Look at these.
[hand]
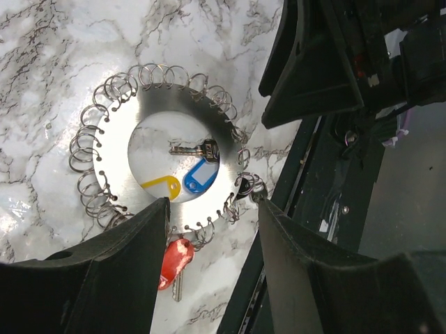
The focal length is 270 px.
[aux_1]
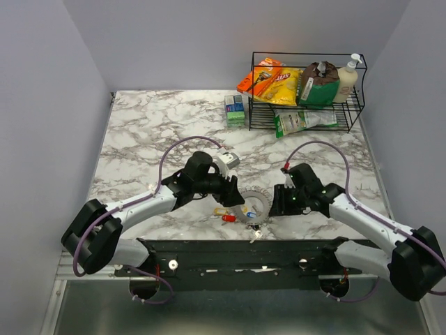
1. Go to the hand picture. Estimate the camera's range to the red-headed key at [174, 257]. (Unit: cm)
23.4 centimetres
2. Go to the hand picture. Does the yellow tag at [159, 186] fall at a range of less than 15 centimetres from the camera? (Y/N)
N
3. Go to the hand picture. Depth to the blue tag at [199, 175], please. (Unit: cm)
26.4 centimetres
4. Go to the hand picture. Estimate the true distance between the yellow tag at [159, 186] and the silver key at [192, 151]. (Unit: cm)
4.6 centimetres
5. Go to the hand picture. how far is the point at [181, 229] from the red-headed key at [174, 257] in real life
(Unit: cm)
2.4 centimetres
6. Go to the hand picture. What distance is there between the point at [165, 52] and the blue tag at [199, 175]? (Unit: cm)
12.5 centimetres
